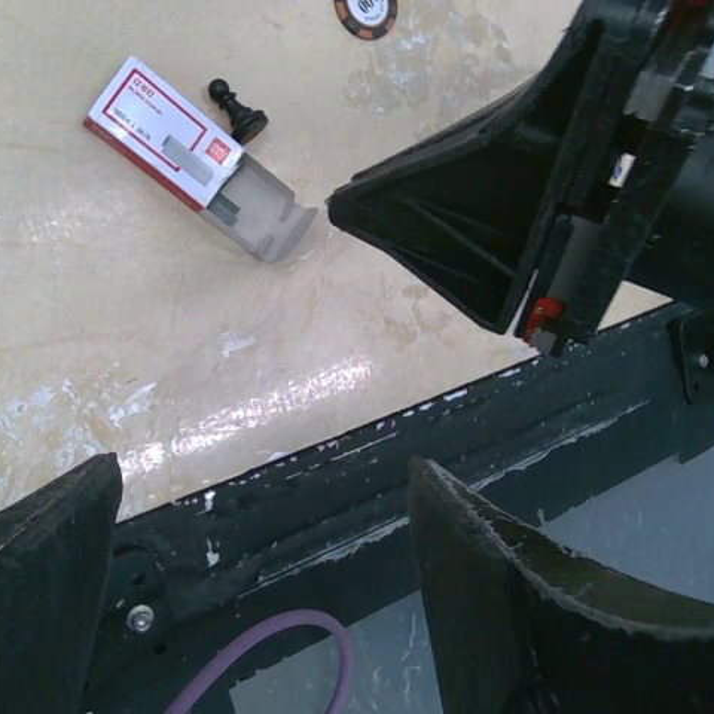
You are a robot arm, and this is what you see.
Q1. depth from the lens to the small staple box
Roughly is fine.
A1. Roughly 30 cm

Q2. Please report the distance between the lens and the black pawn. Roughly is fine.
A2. Roughly 32 cm

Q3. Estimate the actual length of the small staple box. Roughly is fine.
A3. Roughly 12 cm

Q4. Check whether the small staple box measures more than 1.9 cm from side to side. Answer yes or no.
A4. Yes

